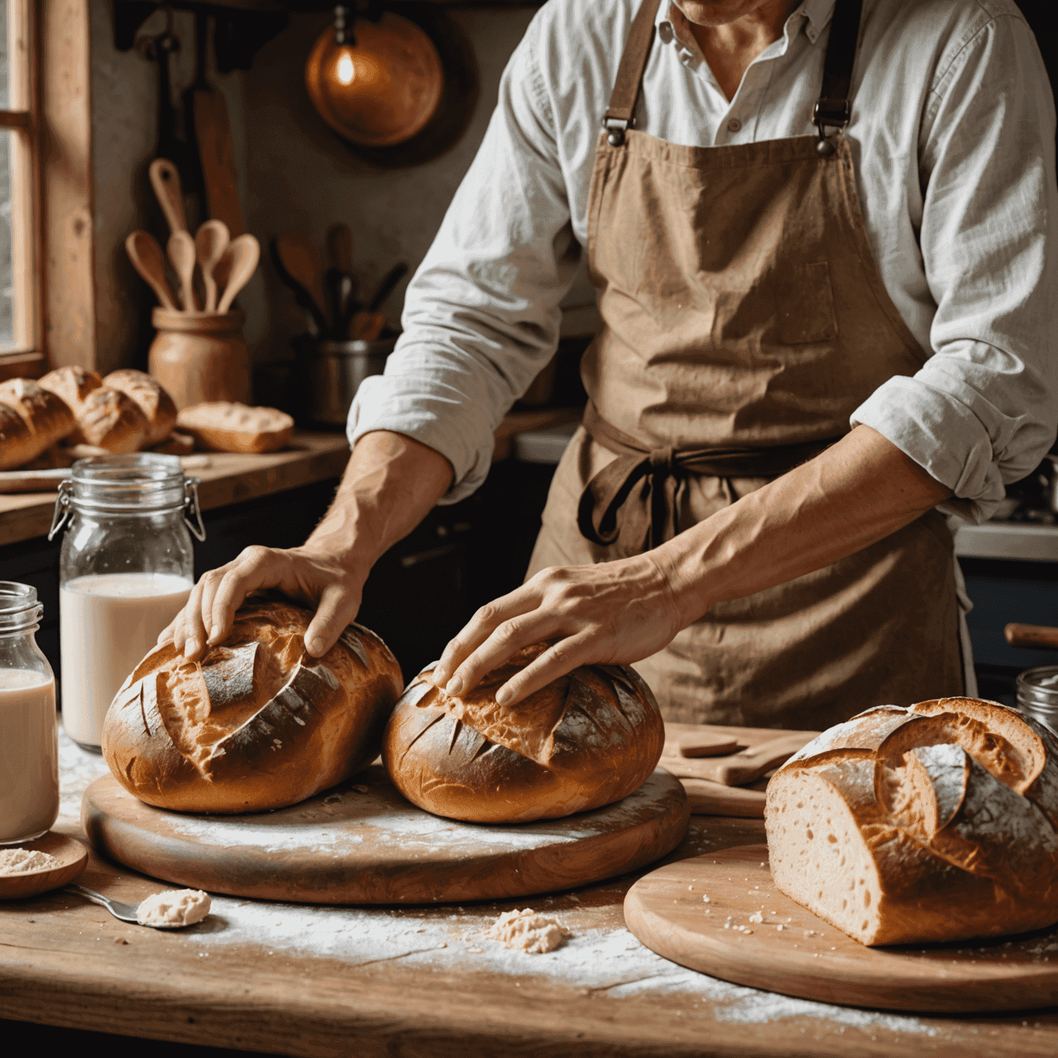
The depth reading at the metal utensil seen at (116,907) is 1.34m.
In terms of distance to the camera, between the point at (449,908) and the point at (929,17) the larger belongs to the point at (929,17).
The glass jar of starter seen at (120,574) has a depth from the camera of 1.66m.
